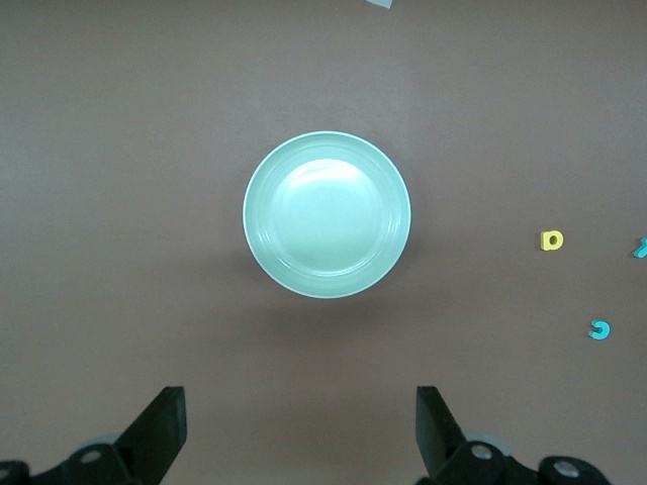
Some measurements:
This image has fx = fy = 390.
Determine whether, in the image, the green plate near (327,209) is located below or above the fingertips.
Above

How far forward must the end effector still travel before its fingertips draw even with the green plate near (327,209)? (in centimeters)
Around 33cm

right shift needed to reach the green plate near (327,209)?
Yep

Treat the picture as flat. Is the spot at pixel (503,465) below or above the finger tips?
Below

